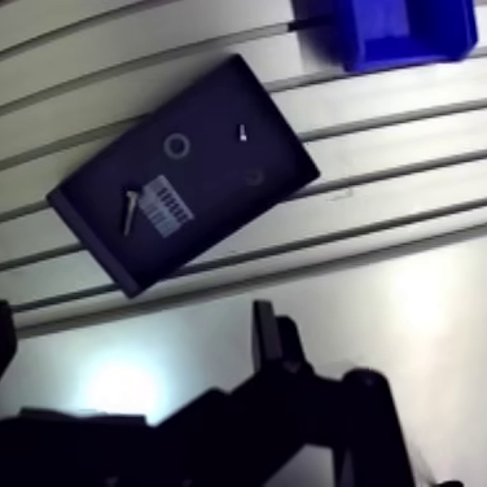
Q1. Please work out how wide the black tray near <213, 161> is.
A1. About 12.5 centimeters

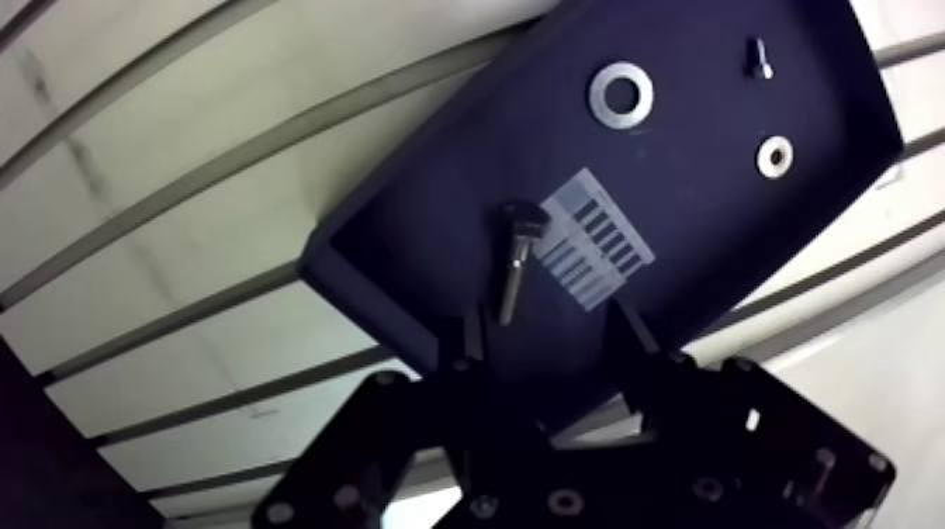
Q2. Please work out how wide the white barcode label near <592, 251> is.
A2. About 3.5 centimeters

